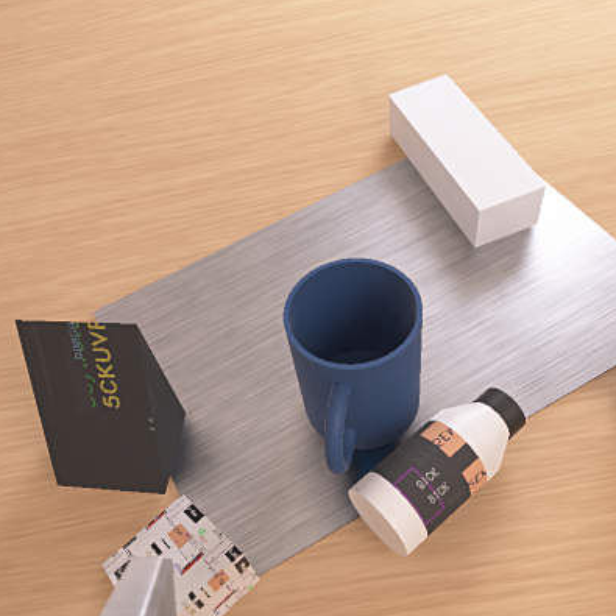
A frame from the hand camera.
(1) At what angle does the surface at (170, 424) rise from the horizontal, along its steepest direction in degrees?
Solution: 90°
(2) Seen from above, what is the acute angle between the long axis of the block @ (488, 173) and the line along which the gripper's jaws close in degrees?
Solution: 70°
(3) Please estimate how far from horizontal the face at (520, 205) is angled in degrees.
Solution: 89°
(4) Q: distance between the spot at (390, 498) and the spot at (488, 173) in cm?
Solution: 26.2 cm
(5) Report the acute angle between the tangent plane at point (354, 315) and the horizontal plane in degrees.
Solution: 90°
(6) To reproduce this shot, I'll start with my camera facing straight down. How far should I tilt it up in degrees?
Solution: 38°
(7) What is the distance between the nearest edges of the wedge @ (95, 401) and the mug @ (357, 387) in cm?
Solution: 8.1 cm
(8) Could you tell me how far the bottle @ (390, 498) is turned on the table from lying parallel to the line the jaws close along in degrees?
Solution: 39°
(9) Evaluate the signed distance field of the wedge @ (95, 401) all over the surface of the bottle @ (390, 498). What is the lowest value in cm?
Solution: 11.8 cm
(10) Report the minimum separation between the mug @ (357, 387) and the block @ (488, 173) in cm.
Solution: 11.3 cm
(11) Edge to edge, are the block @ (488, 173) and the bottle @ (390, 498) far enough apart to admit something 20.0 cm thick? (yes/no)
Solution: no
